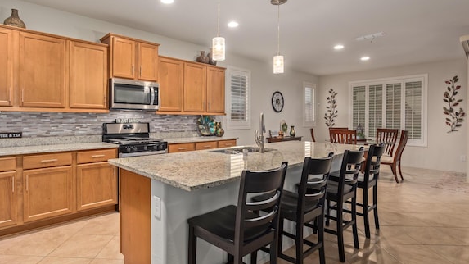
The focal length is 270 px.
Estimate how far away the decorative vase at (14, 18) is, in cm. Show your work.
Edge pixels: (3, 21), (26, 26)
Real size ~ 26.0 cm
Size in the image = sqrt((26 - 3)**2 + (26 - 21)**2) = 24 px
Distance from the camera = focal length * real size / size in the image = 270 * 26.0 / 24 = 292.5 cm
